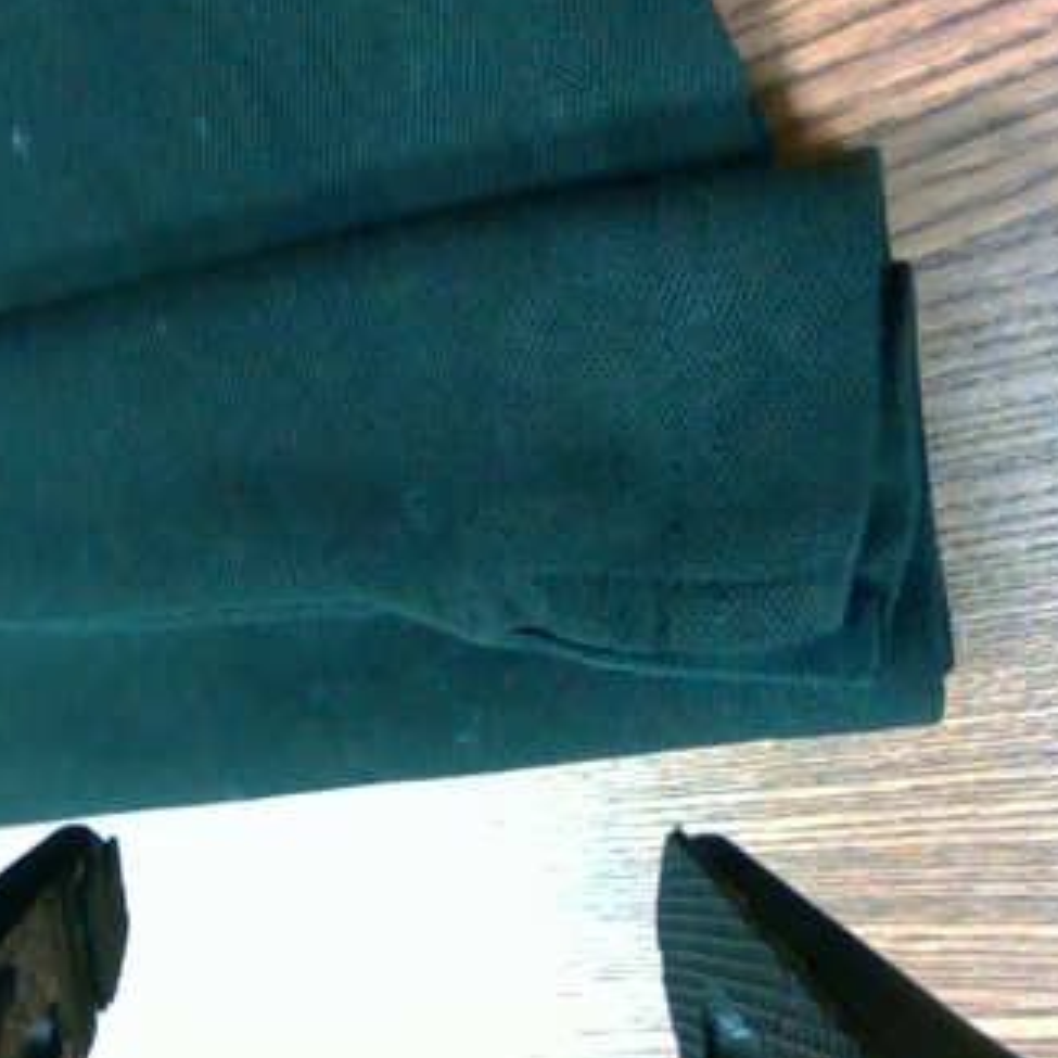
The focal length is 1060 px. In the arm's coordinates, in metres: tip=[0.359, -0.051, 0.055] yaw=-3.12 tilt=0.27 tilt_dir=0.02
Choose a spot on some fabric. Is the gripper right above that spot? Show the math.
Fabric: pixel (135, 349)
Where the gripper would land: (487, 618)
Offset right in the picture ≈ -0.054 m
Offset up in the picture ≈ 0.028 m
Picture right, in the arm's axes = (cos(yaw), sin(yaw)) = (cos(-3.12), sin(-3.12)) = (-1.000, -0.022)
Picture up, in the arm's axes = (-sin(yaw), cos(yaw)) = (0.022, -1.000)
Move = offset right * picture right + offset up * picture up = -0.054 * (-1.000, -0.022) + 0.028 * (0.022, -1.000) = (0.055, -0.027) m
New position = tip + move = (0.359, -0.051) + (0.055, -0.027) = (0.414, -0.078) m
Distance to move = sqrt(0.055^2 + (-0.027)^2) = 0.061 m
Lined up (within 0.02 m)? 0.061 >= 0.02, so no
